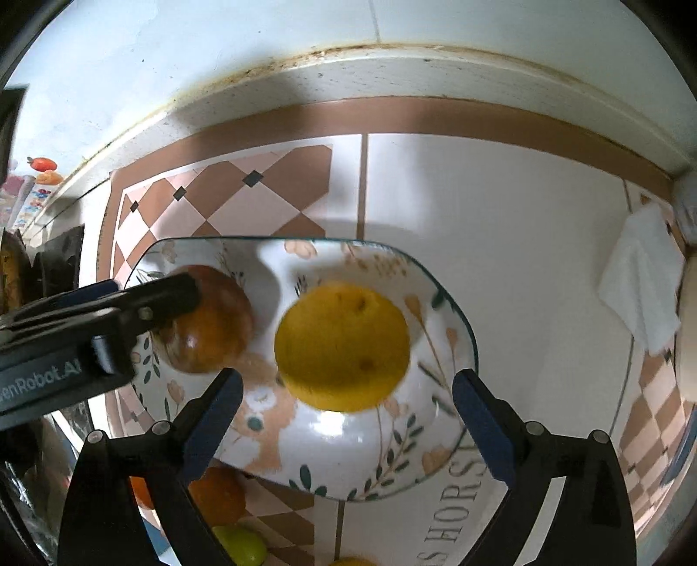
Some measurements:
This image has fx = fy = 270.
**Question:** Can you measure pixel (194,455) to pixel (187,209) (mm)?
**Answer:** 203

**Question:** Camera distance of pixel (187,209) (mm)?
**Answer:** 194

**Question:** I'm wondering how far pixel (179,257) is from pixel (250,324). Answer in mm.
**Answer:** 91

**Question:** please estimate depth for pixel (370,474)
Answer in mm.
**Answer:** 142

**Question:** From where the camera stands, is pixel (194,455) or pixel (456,474) closer?
**Answer:** pixel (194,455)

